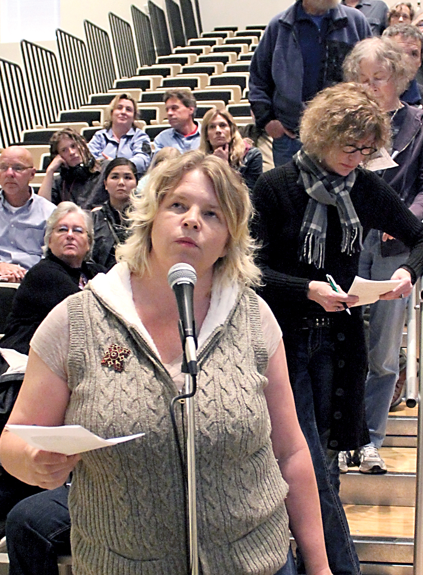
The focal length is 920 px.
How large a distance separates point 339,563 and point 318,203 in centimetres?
87

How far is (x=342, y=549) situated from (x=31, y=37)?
9.05m

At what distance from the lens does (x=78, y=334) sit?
1168 millimetres

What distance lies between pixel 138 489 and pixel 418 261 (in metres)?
1.19

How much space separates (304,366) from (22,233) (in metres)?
2.14

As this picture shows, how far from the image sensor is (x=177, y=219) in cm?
121

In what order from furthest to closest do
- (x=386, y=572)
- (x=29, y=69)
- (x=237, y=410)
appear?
(x=29, y=69) → (x=386, y=572) → (x=237, y=410)

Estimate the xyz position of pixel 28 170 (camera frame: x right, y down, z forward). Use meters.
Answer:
(-0.76, -0.48, 3.95)

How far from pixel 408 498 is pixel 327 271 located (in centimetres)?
104

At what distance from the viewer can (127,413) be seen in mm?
1116

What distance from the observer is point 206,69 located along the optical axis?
9.19 metres

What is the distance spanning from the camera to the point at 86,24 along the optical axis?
32.2 feet

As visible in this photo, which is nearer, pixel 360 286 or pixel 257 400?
pixel 257 400

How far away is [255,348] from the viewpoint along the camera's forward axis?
1.23 meters

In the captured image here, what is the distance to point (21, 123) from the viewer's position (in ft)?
27.0

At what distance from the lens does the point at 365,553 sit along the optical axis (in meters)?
2.48

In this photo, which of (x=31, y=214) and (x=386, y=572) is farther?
(x=31, y=214)

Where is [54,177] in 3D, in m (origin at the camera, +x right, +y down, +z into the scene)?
(-0.73, -0.51, 4.44)

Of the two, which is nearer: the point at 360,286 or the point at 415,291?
the point at 360,286

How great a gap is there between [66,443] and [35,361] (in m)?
0.23

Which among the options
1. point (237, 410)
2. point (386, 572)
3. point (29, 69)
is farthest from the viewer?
point (29, 69)

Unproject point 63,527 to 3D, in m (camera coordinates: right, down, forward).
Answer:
(-0.36, 0.59, 2.26)

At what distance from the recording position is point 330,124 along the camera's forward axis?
6.44 feet
